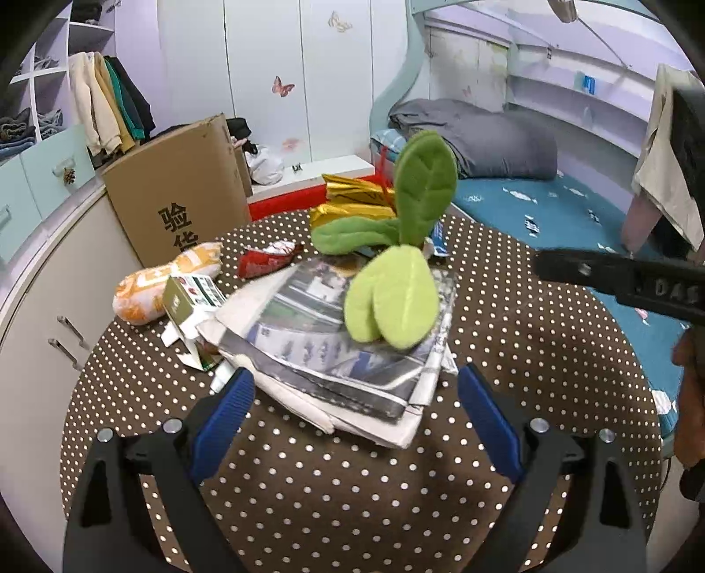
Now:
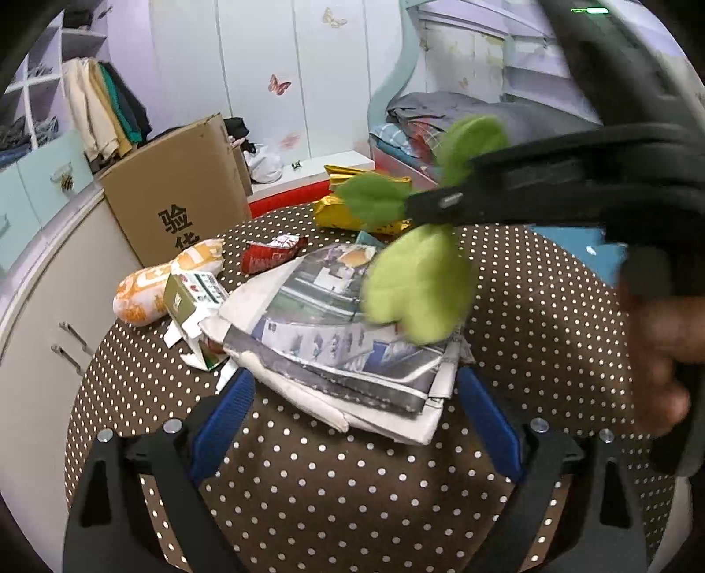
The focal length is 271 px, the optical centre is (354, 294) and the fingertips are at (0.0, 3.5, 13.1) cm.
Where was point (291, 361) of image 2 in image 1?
[283, 365]
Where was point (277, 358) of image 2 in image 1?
[269, 361]
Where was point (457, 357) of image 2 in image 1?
[438, 367]
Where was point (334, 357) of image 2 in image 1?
[323, 363]
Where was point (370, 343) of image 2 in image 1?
[357, 351]
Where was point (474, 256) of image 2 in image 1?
[465, 268]
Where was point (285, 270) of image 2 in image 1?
[280, 278]
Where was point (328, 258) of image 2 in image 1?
[320, 268]
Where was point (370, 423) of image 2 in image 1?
[354, 426]
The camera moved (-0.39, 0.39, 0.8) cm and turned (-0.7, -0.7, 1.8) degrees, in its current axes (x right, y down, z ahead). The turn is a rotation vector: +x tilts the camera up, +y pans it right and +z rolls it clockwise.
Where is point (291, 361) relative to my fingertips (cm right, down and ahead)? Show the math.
Match in image 1: (283, 365)
Lens distortion: small
Corrected for the turn = (283, 365) rotated by (0.7, 0.7, -1.8) degrees = (289, 363)
Shift in x = 289 - 291 = -2 px, too small to triangulate
Depth ≈ 13.3 cm
Right of the camera ≈ -3.2 cm
Down from the camera ≈ 3.4 cm
From the fingertips = (right, down, depth) - fingertips = (-3.2, 3.4, 13.3) - (0.0, 3.5, 13.1) = (-3.2, -0.1, 0.2) cm
Between the fingers? maybe
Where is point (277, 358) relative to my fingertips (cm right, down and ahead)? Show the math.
Match in image 1: (269, 361)
Lens distortion: small
Corrected for the turn = (269, 361) rotated by (0.7, 0.7, -1.8) degrees = (275, 360)
Shift in x = 275 - 277 = -2 px, too small to triangulate
Depth ≈ 13.4 cm
Right of the camera ≈ -4.0 cm
Down from the camera ≈ 3.3 cm
From the fingertips = (right, down, depth) - fingertips = (-4.0, 3.3, 13.4) - (0.0, 3.5, 13.1) = (-4.0, -0.2, 0.3) cm
Between the fingers? maybe
